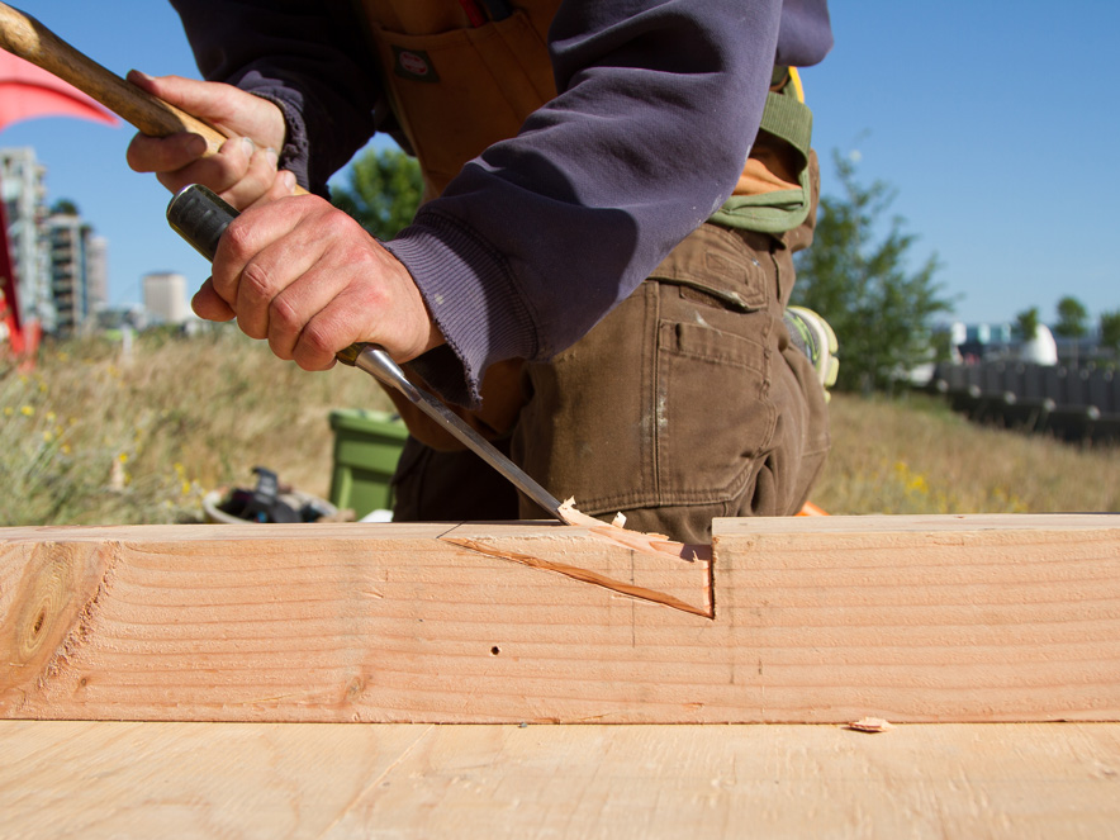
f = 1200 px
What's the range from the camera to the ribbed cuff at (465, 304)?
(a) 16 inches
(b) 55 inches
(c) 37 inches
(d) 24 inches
(d)

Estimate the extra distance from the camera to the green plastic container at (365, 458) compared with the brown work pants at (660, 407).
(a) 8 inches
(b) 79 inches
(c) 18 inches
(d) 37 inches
(d)

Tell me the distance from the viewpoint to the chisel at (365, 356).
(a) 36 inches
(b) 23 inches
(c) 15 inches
(b)

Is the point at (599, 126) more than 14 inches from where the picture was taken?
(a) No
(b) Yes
(b)

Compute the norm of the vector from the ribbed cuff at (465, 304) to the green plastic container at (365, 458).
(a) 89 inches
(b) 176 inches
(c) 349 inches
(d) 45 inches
(d)

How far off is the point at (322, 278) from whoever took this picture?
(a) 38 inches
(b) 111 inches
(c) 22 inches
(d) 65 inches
(c)

